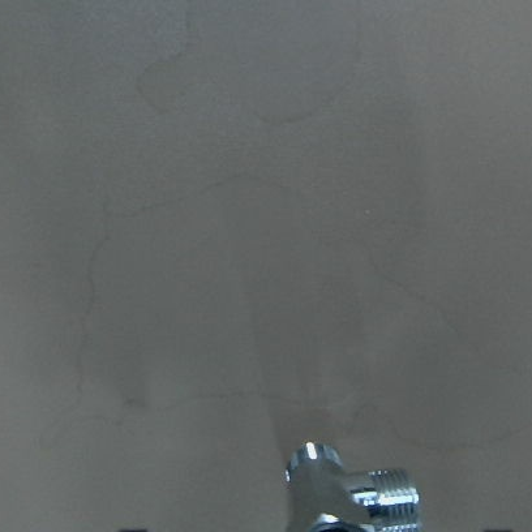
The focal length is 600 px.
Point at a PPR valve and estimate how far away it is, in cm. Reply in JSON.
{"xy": [333, 500], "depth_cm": 17.3}
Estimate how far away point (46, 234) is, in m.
0.210
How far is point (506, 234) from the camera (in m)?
0.214
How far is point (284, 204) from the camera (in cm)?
21.2
